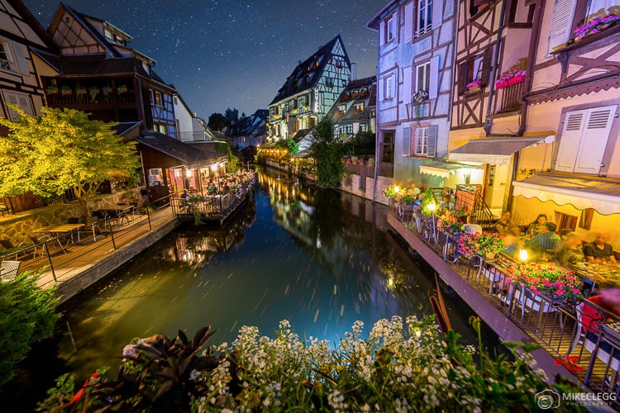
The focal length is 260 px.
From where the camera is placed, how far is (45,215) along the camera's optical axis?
11.2m

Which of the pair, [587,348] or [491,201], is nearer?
[587,348]

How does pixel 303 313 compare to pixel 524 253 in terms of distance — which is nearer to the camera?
pixel 524 253

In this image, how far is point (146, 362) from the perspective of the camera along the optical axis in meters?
2.81

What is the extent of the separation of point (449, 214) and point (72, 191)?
59.6 feet

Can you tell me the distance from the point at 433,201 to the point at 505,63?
5.68 metres

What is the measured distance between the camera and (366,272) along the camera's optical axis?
385 inches

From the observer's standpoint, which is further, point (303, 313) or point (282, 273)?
point (282, 273)

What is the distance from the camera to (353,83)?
33.8 meters

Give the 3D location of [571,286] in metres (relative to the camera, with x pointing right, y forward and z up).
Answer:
(4.52, 4.43, -1.38)

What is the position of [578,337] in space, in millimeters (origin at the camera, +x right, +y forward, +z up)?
(4409, 4211, -2154)

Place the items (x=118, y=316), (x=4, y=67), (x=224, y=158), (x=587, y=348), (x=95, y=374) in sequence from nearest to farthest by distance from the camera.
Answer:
(x=95, y=374) < (x=587, y=348) < (x=118, y=316) < (x=4, y=67) < (x=224, y=158)

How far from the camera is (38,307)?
18.3 ft

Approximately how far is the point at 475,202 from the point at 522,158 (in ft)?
6.60

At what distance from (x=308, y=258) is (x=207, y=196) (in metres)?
9.45

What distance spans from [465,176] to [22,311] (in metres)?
14.6

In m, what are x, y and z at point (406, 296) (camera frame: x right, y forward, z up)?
(3.04, 8.09, -2.86)

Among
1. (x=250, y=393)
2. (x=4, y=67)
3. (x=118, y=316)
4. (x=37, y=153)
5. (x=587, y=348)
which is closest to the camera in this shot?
(x=250, y=393)

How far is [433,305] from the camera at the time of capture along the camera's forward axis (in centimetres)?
242

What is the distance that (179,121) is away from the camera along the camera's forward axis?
2600cm

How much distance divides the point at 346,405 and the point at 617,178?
27.6 feet

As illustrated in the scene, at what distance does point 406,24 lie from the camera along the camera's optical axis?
53.1 ft

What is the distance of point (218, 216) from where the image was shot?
50.5 ft
